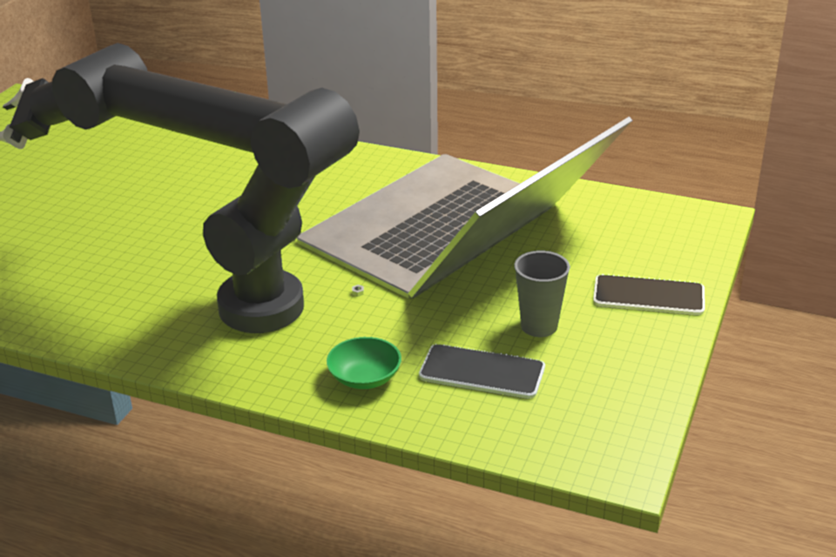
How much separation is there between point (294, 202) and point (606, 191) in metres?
0.624

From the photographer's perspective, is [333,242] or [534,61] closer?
[333,242]

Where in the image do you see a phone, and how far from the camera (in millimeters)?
(649, 294), 1659 millimeters

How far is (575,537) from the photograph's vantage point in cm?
231.4

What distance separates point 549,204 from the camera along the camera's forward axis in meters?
1.841

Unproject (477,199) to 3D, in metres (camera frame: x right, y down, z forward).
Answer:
(0.094, -0.125, 1.876)

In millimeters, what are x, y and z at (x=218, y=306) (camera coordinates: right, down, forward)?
(-275, 39, 1632)

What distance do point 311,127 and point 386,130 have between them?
1.753 metres

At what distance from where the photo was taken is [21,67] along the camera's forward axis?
3651mm

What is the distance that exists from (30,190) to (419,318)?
742mm

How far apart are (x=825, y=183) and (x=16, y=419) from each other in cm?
190.5

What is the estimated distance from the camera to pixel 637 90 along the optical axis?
3.847 m

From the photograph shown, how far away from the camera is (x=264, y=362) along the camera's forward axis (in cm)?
155.9

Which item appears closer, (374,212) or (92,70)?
(92,70)

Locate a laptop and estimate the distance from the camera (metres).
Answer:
[436,211], 1.851 metres

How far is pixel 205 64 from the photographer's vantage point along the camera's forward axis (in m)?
4.230

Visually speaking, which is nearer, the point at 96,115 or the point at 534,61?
the point at 96,115

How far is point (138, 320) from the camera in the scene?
1.642 m

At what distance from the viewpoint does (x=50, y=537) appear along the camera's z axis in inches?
92.04
